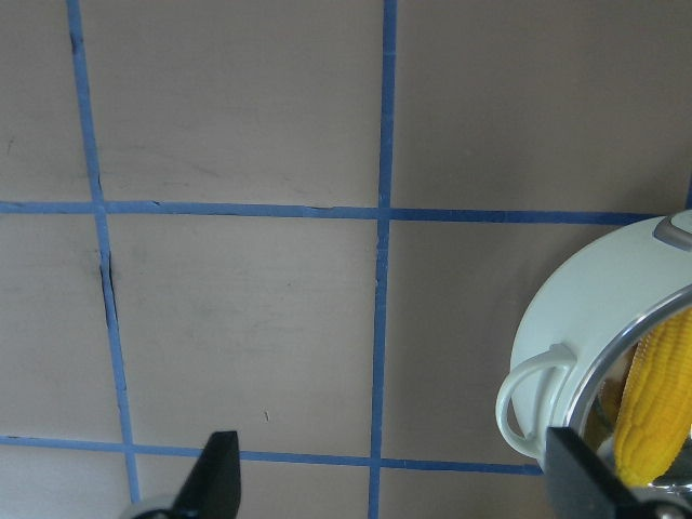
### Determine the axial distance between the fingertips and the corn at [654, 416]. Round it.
7 in.

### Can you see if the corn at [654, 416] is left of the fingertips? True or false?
False.

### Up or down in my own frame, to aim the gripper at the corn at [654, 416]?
Down.

